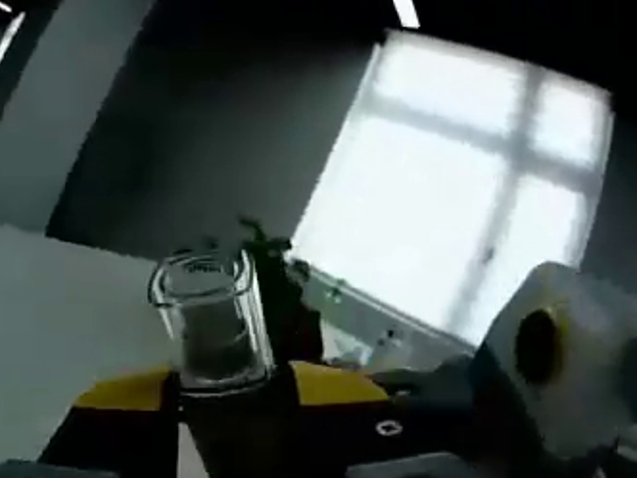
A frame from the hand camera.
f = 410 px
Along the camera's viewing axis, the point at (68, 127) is 99.2 inches out.
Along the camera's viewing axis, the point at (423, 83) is 101.9 inches out.
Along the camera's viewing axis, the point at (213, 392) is 4.5 inches out.
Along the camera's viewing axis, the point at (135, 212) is 126.2 inches out.
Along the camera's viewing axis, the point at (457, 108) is 98.1 inches out.
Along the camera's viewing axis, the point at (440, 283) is 95.0 inches out.
